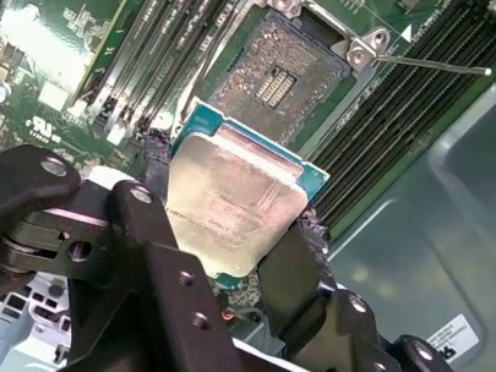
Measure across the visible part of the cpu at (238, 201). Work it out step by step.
Physical size ≈ 4.3 cm
Opposite edges: (172, 149), (281, 235)
Size in pixels = √((281 − 172)² + (235 − 149)²) = 139 px
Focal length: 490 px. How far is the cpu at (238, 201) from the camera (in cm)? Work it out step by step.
Distance from the camera = focal length × physical size / size in pixels = 490 × 4.3 / 139 = 15.2 cm
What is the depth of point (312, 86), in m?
0.247
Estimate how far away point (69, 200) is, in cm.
10.4
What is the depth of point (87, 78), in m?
0.224
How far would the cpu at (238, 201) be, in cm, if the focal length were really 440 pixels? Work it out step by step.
Distance from the camera = focal length × physical size / size in pixels = 440 × 4.3 / 139 = 13.6 cm
